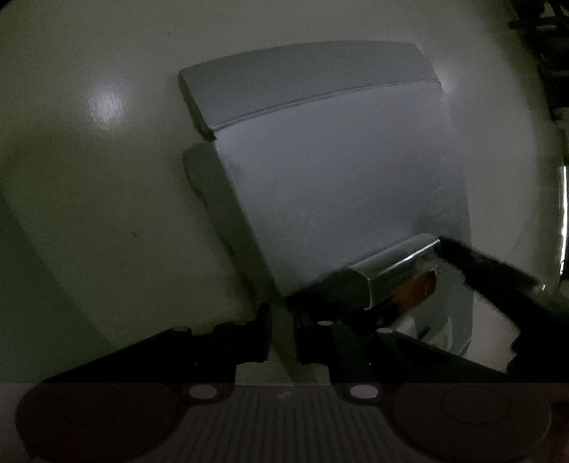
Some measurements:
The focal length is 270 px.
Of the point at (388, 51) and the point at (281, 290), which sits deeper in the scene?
The point at (388, 51) sits farther back.
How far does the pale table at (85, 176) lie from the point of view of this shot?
The pale table at (85, 176) sits about 4.4 inches away.
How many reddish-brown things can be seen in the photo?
Just one
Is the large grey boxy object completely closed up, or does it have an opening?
It has an opening at the end near the gripper, with some things visible inside.
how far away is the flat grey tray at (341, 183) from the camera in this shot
Estimated at 6.2 inches.
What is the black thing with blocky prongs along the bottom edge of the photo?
It looks like the robot's own gripper.
